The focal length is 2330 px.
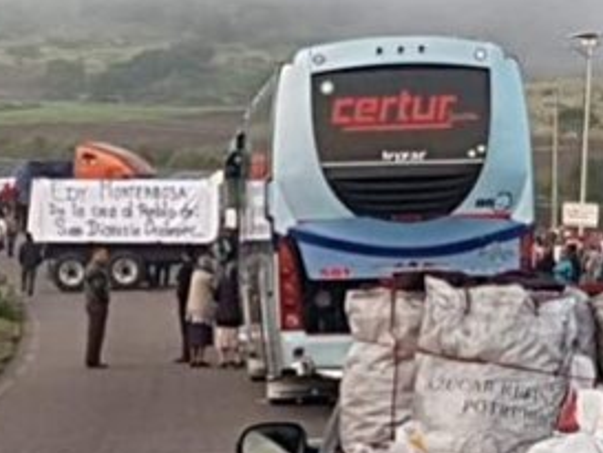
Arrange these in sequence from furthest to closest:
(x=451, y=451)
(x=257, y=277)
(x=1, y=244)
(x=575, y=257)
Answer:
(x=1, y=244), (x=575, y=257), (x=257, y=277), (x=451, y=451)

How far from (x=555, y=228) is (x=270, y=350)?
1469 inches

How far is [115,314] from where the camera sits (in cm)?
4669

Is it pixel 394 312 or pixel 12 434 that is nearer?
pixel 394 312

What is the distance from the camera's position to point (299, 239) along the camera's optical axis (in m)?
23.6

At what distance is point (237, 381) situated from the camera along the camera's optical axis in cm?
2957

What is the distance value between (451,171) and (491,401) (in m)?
16.9

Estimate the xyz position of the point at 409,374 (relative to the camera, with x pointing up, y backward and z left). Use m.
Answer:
(-0.45, -7.03, -0.33)

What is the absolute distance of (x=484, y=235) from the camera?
23.7 m

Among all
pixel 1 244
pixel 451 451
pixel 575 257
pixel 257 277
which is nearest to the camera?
pixel 451 451

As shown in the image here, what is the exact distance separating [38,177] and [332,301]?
43409 millimetres

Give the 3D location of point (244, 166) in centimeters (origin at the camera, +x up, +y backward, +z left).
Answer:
(74, -2909, 72)

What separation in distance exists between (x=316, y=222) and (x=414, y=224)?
992 millimetres

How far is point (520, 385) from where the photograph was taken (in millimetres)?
6830

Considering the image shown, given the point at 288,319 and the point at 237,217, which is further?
the point at 237,217

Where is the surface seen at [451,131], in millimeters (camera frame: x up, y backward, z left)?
(955, -23534, -1511)

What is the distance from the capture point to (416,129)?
2352 centimetres

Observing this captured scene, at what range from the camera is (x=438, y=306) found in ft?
22.7

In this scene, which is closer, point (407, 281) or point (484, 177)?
point (407, 281)

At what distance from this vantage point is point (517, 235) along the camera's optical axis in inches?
936

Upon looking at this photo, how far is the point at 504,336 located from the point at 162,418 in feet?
56.3

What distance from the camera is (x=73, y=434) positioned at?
2208cm

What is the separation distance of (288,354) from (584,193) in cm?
4507
